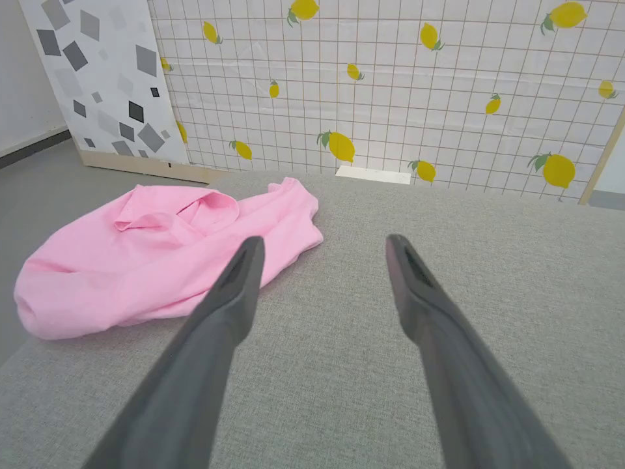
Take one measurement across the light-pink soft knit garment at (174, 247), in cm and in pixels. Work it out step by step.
Physical size: about 25.6 cm
Edge pixels: (18, 278), (311, 221)
Size in pixels = sqrt((311 - 18)^2 + (278 - 221)^2) = 298 px
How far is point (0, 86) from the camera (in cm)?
129.8
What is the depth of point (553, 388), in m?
0.202
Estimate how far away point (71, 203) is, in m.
1.130
